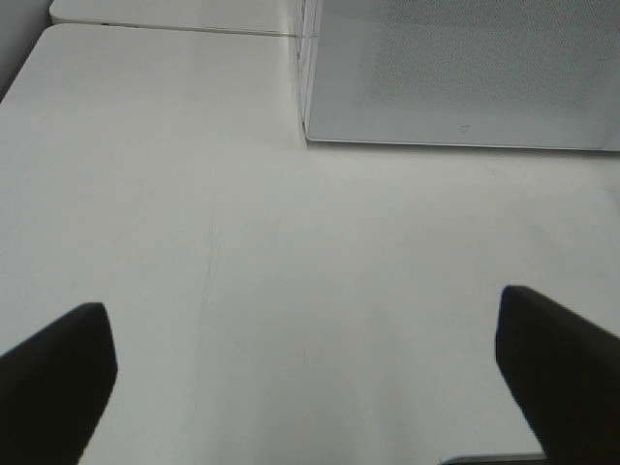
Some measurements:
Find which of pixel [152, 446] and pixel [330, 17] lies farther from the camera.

pixel [330, 17]

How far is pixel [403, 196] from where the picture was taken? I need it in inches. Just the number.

19

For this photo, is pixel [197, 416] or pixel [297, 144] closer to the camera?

pixel [197, 416]

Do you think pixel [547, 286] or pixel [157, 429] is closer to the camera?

pixel [157, 429]

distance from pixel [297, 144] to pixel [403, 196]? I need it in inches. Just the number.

5

